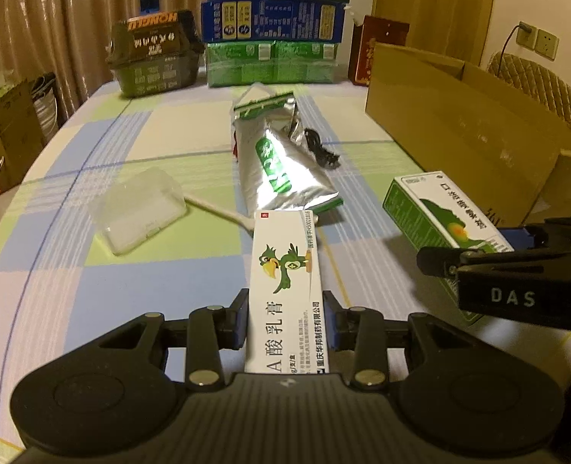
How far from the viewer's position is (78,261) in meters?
0.208

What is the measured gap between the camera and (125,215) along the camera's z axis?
25.3 centimetres

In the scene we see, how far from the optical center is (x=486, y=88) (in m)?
0.361

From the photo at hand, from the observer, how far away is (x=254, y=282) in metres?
0.146

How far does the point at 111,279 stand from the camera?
20.0 centimetres

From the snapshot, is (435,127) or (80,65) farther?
(80,65)

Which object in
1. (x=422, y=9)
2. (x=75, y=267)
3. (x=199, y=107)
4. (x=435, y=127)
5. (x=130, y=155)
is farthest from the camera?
(x=422, y=9)

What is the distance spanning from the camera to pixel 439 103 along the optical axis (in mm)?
265

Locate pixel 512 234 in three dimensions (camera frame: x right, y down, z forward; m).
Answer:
(0.167, 0.003, 0.160)

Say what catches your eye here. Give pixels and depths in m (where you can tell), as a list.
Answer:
- dark package [155,54]: 0.418 m
- clear plastic case [137,210]
- silver foil pouch [281,164]: 0.256 m
- coiled black cable [323,148]
- green parrot [283,274]: 0.150 m
- white stick [220,211]: 0.257 m

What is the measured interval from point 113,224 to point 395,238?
0.268 metres

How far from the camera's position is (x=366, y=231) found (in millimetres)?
251

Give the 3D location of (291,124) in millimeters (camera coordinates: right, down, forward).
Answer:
(6, -123, 310)

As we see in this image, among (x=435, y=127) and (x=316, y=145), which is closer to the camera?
(x=435, y=127)

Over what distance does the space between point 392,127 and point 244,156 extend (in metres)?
0.235

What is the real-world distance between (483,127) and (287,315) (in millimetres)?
248

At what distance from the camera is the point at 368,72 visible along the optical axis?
1.711 ft

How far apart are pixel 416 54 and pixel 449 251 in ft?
1.323
